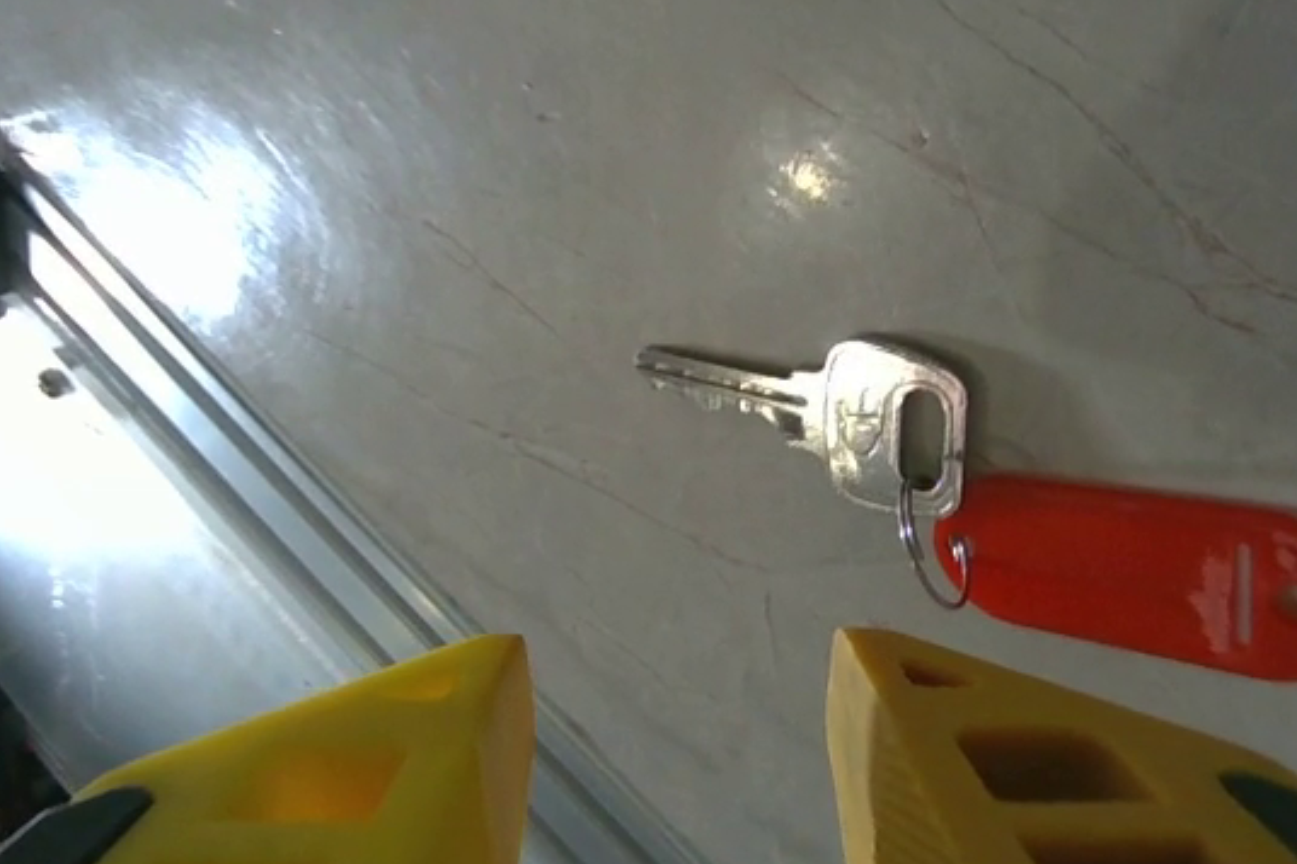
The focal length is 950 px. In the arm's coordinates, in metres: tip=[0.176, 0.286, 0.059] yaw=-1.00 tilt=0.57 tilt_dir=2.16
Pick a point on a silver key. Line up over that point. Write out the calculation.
Silver key: at (843, 410)
Where the gripper would land: (873, 440)
Gap right in the picture ≈ -0.005 m
Gap up in the picture ≈ 0.003 m
Picture right, in the arm's axes = (cos(yaw), sin(yaw)) = (cos(-1.00), sin(-1.00)) = (0.540, -0.841)
Picture up, in the arm's axes = (-sin(yaw), cos(yaw)) = (0.841, 0.540)
Move = gap right × picture right + gap up × picture up = -0.005 × (0.540, -0.841) + 0.003 × (0.841, 0.540) = (0.000, 0.006) m
Goal = tip + move = (0.176, 0.286) + (0.000, 0.006) = (0.176, 0.292) m
Length of the move = √(0.000² + 0.006²) = 0.006 m
Lined up before the move (within 0.02 m)? 0.006 < 0.02, so yes
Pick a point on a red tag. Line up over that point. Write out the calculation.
Red tag: at (1240, 589)
Where the gripper would land: (873, 440)
Gap right in the picture ≈ 0.046 m
Gap up in the picture ≈ -0.004 m
Picture right, in the arm's axes = (cos(yaw), sin(yaw)) = (cos(-1.00), sin(-1.00)) = (0.540, -0.841)
Picture up, in the arm's axes = (-sin(yaw), cos(yaw)) = (0.841, 0.540)
Move = gap right × picture right + gap up × picture up = 0.046 × (0.540, -0.841) + (-0.004) × (0.841, 0.540) = (0.021, -0.041) m
Goal = tip + move = (0.176, 0.286) + (0.021, -0.041) = (0.197, 0.245) m
Length of the move = √(0.021² + (-0.041)²) = 0.046 m
Lined up before the move (within 0.02 m)? 0.046 ≥ 0.02, so no
